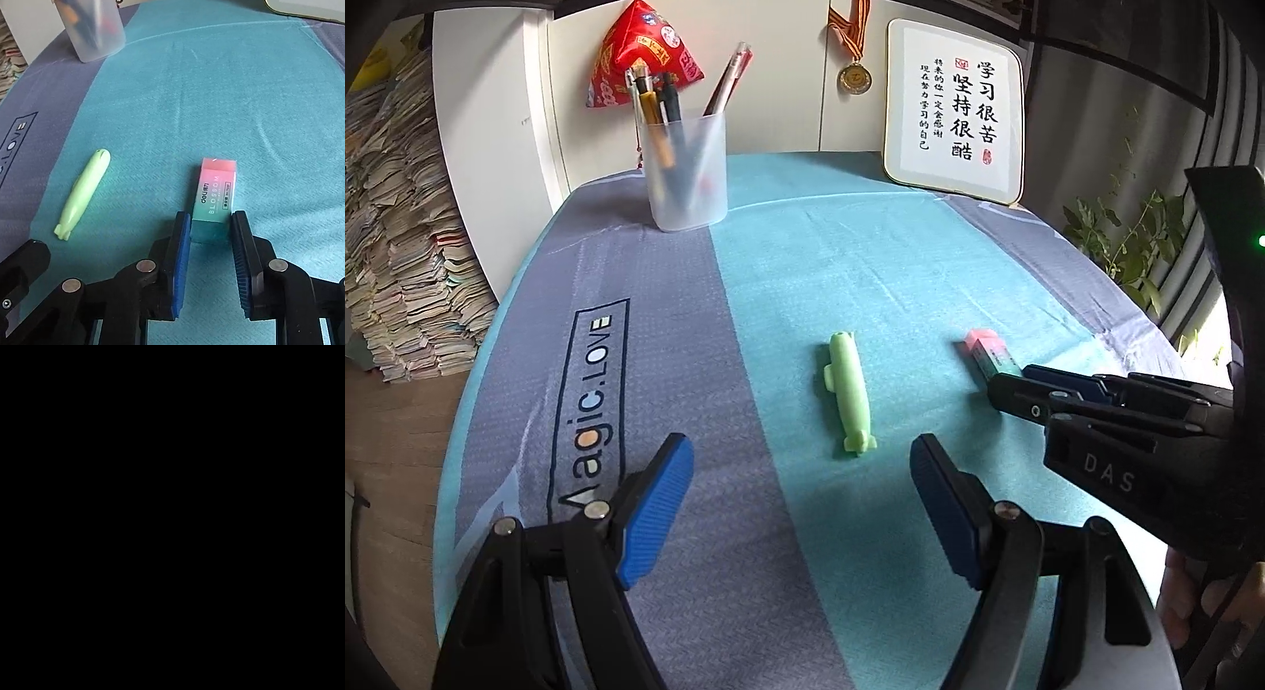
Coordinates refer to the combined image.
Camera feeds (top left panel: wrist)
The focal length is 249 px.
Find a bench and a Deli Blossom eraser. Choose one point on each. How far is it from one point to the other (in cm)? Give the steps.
Bench: at (253, 89), depth ~ 19.3 cm
Deli Blossom eraser: at (215, 190), depth ~ 12.8 cm
Offset across the image ~ 7.8 cm
Depth offset = 19.3 - 12.8 = 6.5 cm
Straight-line distance = sqrt(offset across the image**2 + depth offset**2) = sqrt(7.8**2 + 6.5**2) = 10.2 cm
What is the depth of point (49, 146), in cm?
18.3
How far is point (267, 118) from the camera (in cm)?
17.2
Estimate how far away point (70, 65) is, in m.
0.273
